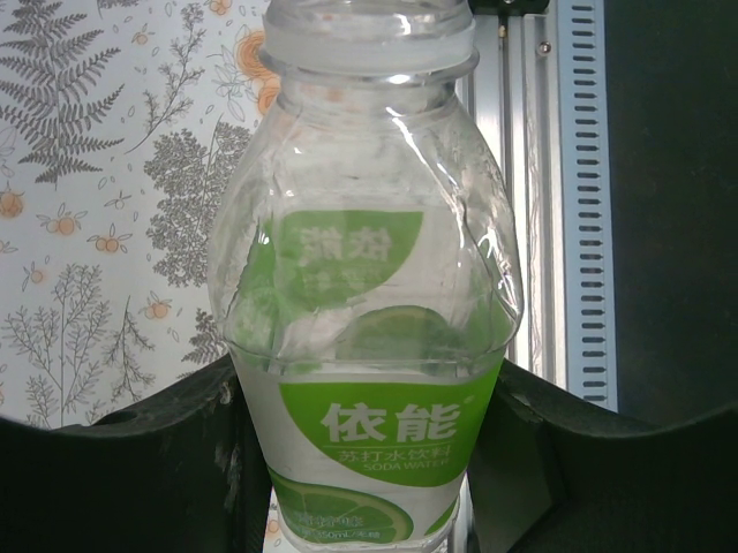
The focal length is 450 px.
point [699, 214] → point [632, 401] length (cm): 16
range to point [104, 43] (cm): 35
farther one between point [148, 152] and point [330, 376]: point [148, 152]
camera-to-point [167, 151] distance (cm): 34
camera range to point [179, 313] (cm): 34
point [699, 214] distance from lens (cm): 37
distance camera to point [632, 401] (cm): 35
